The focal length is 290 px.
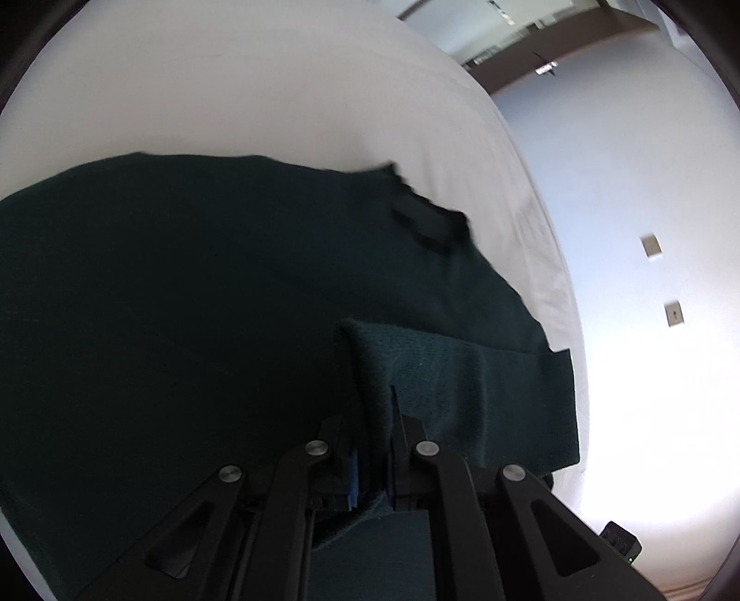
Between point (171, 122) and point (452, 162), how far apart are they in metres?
0.300

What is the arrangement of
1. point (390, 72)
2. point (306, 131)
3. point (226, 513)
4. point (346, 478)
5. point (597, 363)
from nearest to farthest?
point (226, 513), point (346, 478), point (306, 131), point (390, 72), point (597, 363)

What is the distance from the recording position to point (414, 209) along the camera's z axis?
0.209m

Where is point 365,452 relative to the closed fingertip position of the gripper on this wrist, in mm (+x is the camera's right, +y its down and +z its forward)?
(0, 12, -44)

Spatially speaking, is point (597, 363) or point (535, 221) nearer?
point (535, 221)

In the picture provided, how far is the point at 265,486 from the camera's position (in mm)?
61

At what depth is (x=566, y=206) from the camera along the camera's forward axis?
99.4 centimetres

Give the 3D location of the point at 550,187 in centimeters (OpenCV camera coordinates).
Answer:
(88.2, -61.7, 104.5)

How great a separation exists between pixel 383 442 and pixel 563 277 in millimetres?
535

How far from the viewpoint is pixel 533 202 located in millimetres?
474

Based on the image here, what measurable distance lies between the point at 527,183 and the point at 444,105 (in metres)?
0.263

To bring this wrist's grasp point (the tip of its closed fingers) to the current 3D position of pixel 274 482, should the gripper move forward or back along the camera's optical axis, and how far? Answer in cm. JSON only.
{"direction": "back", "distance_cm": 7.3}

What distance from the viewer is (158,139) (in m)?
0.107

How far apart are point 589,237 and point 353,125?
1227 millimetres

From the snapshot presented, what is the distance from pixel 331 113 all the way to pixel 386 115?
8.1cm

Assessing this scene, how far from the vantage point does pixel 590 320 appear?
92.3 cm

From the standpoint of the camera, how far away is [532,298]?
327mm

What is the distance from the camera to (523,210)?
1.361ft

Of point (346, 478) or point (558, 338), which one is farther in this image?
point (558, 338)

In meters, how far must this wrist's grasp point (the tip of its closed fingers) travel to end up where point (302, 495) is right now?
0.077

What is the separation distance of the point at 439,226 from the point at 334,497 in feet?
0.710

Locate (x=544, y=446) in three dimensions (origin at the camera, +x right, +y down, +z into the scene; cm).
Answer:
(17.2, 12.7, 21.1)

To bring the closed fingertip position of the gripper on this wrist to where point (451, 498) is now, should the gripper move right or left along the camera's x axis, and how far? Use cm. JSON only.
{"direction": "right", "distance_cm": 2.0}

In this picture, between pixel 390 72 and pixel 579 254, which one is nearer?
pixel 390 72

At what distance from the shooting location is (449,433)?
165 millimetres

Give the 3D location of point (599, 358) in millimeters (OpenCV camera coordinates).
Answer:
(981, 184, 879)

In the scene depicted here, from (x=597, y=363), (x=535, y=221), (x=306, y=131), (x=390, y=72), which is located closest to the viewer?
(x=306, y=131)
